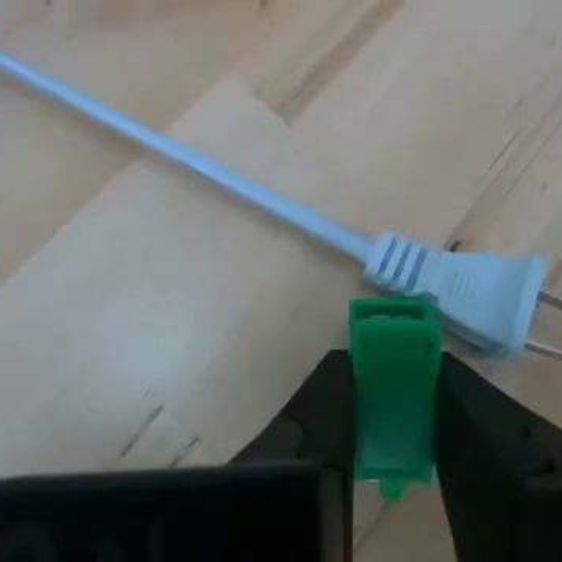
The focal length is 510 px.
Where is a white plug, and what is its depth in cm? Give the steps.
Location: (483, 288)
Endpoints: (471, 342), (485, 253)
Span in the image = sqrt((485 - 471)^2 + (342 - 253)^2) = 90 px
True span: about 2.0 cm
Distance = focal length * true span / span in the image = 510 * 2.0 / 90 = 11.3 cm
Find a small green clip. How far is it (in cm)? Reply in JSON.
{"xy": [395, 352], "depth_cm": 9.6}
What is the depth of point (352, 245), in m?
0.117
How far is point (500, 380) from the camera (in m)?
0.122
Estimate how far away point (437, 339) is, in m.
0.097
